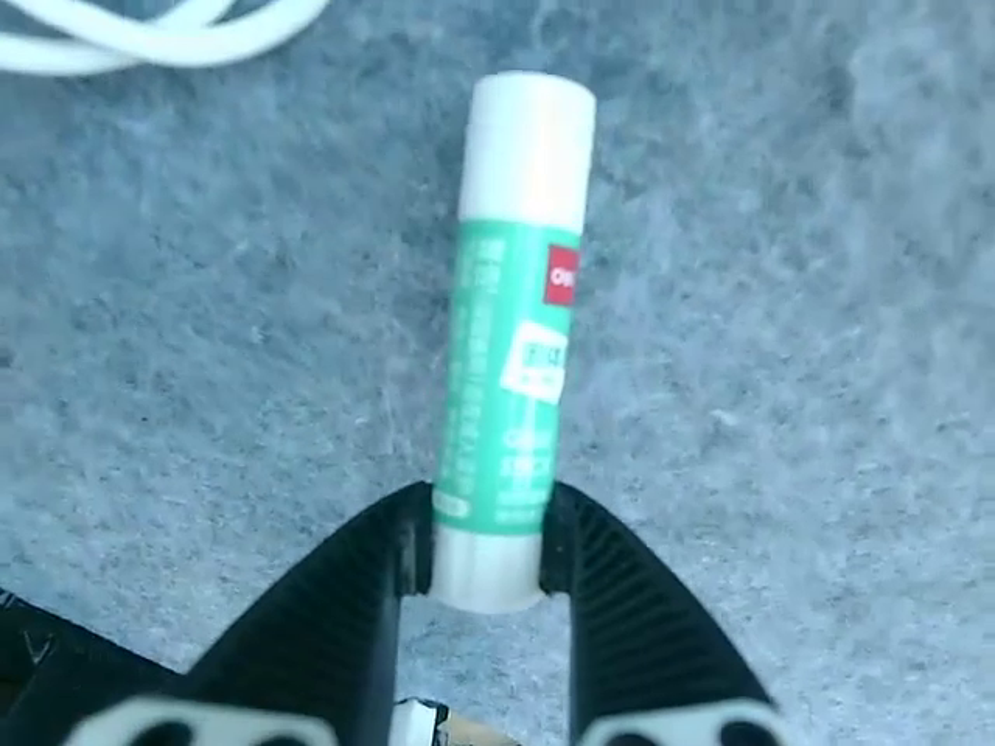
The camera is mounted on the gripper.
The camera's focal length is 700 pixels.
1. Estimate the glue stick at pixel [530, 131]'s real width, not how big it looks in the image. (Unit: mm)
20 mm
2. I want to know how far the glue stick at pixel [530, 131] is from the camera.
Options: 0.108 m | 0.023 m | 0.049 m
0.108 m
